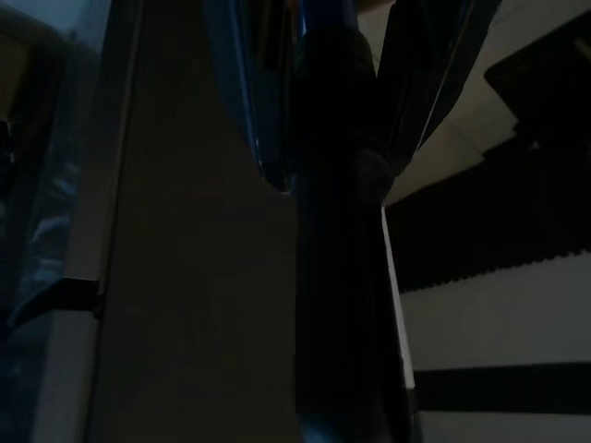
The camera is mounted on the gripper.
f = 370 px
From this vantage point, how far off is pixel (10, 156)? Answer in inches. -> Pixel (10, 156) sits about 36.4 inches away.
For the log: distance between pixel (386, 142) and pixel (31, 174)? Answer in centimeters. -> roughly 109.2 centimeters
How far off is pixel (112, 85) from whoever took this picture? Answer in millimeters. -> The camera is 697 millimeters from pixel (112, 85).
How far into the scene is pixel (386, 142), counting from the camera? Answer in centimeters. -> Estimated at 7.8 centimeters.
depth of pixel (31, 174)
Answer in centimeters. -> Close to 91.8 centimeters.
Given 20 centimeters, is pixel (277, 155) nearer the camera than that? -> yes
